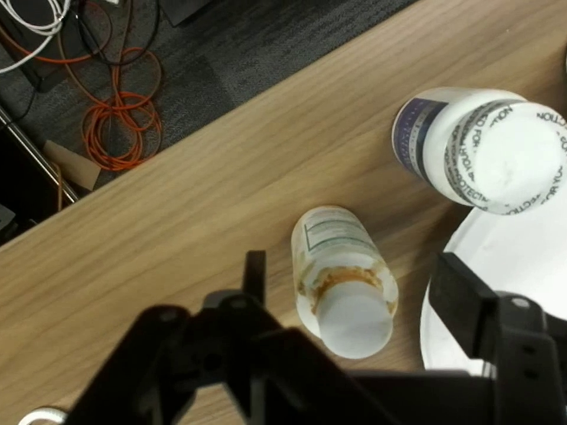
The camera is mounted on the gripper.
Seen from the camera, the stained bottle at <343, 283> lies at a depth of 16.3 cm.
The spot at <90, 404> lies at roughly 8.3 cm from the camera.
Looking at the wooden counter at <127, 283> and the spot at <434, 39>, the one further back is the wooden counter at <127, 283>.
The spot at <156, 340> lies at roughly 10.1 cm from the camera.
